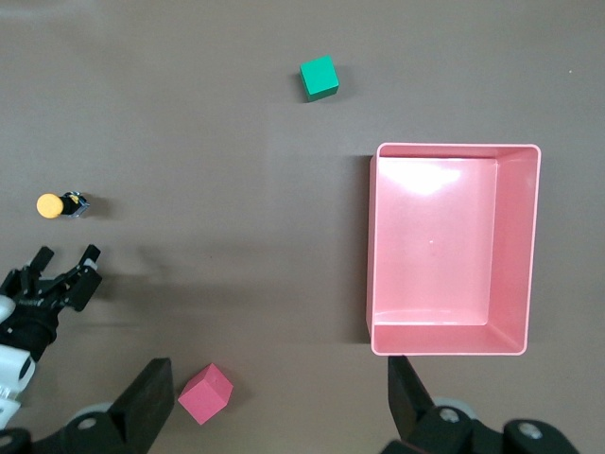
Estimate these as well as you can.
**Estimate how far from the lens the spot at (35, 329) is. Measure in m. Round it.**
0.47

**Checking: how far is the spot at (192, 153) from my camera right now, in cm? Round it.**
63

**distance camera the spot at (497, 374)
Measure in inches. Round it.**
26

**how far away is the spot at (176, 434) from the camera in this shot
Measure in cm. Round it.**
68

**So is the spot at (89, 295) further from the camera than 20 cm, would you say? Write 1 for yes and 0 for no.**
1

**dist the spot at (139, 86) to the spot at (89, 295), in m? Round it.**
0.35

